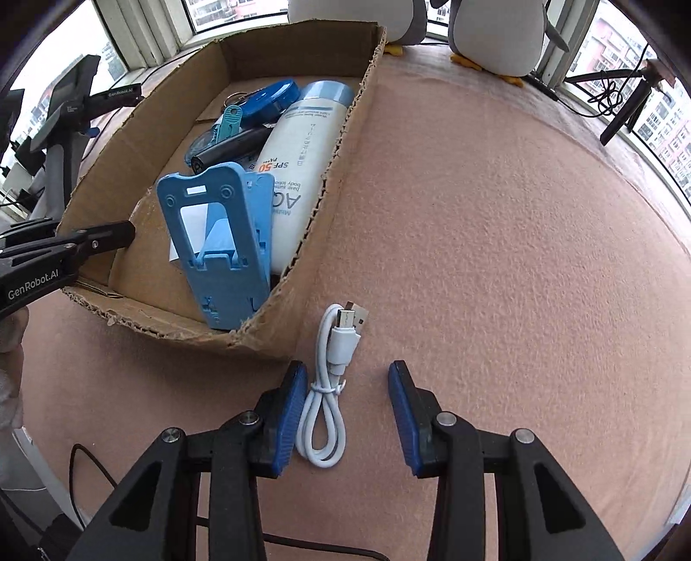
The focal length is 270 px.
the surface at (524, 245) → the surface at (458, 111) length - 139 mm.
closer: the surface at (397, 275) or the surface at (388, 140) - The surface at (397, 275).
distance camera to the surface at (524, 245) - 144 mm.
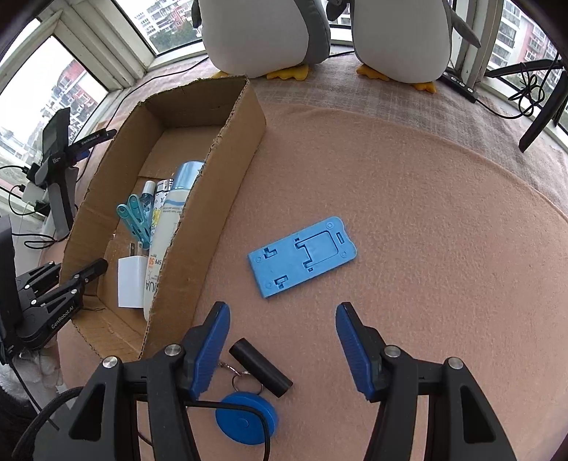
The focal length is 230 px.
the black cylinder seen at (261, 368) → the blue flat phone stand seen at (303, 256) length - 88 mm.
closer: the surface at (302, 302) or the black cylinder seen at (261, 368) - The black cylinder seen at (261, 368).
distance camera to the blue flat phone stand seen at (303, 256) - 167 mm.
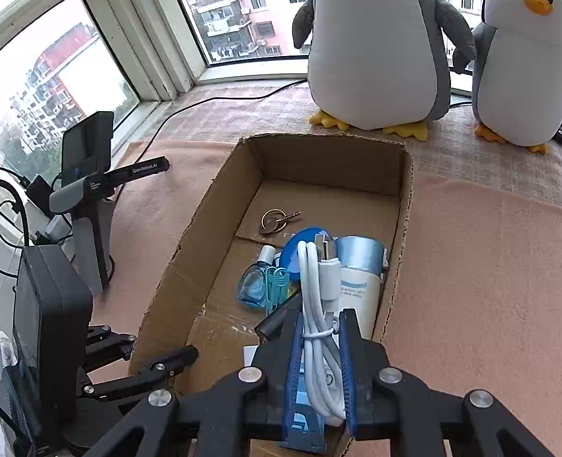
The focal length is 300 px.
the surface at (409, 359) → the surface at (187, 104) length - 555 mm.
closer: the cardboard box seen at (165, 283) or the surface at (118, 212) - The cardboard box seen at (165, 283).
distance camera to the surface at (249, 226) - 303 mm.
